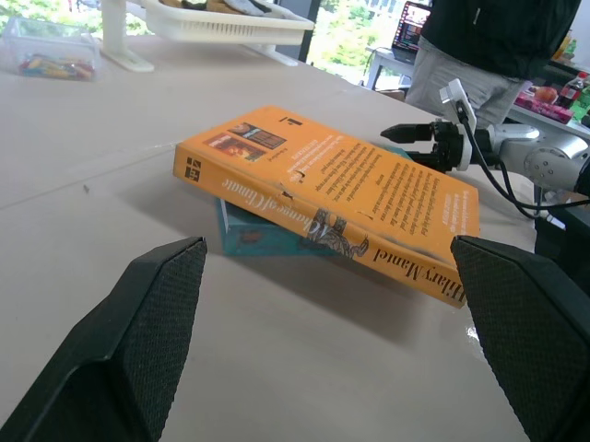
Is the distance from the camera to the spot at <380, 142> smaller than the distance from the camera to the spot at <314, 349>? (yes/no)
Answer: no
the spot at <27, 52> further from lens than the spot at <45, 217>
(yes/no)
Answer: yes
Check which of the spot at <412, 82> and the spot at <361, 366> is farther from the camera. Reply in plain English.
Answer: The spot at <412, 82> sits farther back.
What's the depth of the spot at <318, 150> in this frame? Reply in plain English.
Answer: I'd estimate 32.8 cm.
